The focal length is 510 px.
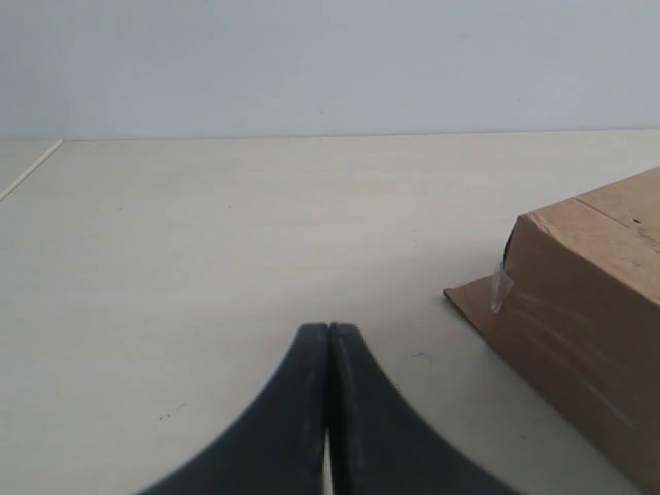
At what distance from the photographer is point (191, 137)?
2.308 ft

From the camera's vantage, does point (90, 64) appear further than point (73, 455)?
Yes

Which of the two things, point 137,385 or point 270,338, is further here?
point 270,338

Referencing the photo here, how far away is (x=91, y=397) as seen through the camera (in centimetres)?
34.0

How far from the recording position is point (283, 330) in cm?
38.5

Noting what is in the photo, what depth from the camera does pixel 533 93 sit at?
656mm

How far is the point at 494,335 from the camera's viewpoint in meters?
0.355

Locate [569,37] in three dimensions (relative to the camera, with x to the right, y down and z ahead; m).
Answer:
(0.288, -0.223, 0.612)

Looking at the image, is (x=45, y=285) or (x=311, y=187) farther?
(x=311, y=187)

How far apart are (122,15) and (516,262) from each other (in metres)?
0.535

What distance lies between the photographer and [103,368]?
36.1 centimetres

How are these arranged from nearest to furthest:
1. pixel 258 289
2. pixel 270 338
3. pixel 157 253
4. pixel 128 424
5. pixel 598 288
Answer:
1. pixel 598 288
2. pixel 128 424
3. pixel 270 338
4. pixel 258 289
5. pixel 157 253

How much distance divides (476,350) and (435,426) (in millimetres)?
73

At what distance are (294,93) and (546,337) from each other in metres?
0.461

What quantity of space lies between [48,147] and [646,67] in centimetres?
77.4

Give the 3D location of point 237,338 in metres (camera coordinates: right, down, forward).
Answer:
(-0.067, 0.085, 0.380)

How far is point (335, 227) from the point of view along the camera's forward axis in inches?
19.83

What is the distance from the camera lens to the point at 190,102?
2.207ft

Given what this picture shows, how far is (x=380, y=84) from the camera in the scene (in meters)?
0.652

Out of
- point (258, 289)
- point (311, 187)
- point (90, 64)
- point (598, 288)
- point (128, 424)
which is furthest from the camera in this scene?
point (90, 64)

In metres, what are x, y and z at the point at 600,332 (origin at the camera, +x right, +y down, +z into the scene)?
(0.144, 0.057, 0.272)

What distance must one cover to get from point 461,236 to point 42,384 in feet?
1.183

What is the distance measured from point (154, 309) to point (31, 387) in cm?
9.7
